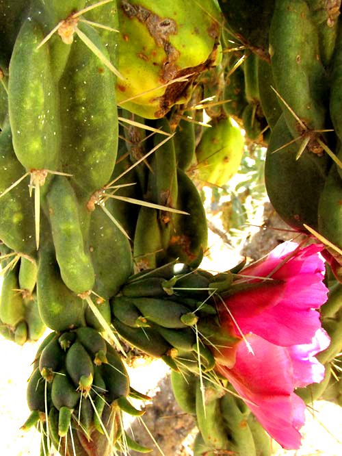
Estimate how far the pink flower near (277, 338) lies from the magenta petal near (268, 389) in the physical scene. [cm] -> 1.3 centimetres
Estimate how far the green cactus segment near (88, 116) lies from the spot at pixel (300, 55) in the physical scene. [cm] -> 5.4 centimetres
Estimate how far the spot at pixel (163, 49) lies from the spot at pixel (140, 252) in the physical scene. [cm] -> 7.3 centimetres
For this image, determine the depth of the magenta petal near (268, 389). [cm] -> 21.7 centimetres
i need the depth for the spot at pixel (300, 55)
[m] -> 0.224 metres
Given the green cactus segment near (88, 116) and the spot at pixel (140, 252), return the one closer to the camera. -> the green cactus segment near (88, 116)
